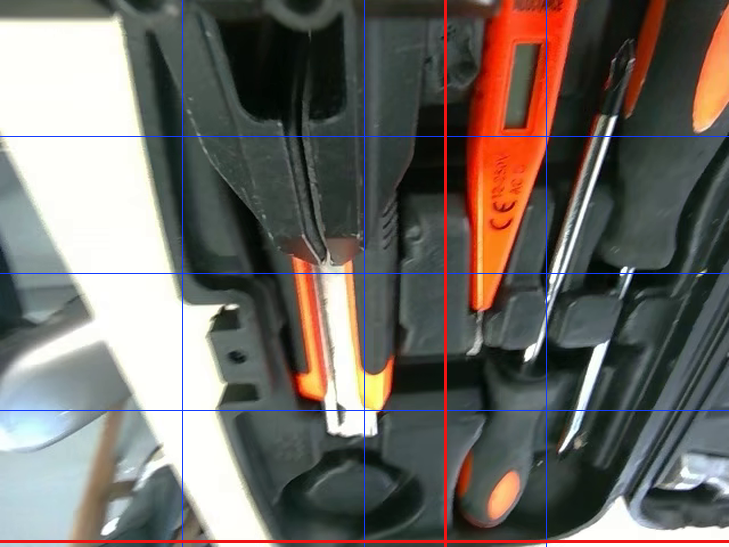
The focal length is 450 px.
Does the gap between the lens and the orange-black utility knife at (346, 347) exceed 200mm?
Nope

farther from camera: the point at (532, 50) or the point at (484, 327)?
The point at (484, 327)

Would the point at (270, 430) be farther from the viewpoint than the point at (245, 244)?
Yep

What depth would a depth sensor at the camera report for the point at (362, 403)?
139mm

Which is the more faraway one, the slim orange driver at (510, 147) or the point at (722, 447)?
The point at (722, 447)

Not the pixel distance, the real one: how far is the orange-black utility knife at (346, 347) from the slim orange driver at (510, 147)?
67mm

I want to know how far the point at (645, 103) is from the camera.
102mm

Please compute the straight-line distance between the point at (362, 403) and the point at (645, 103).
110mm

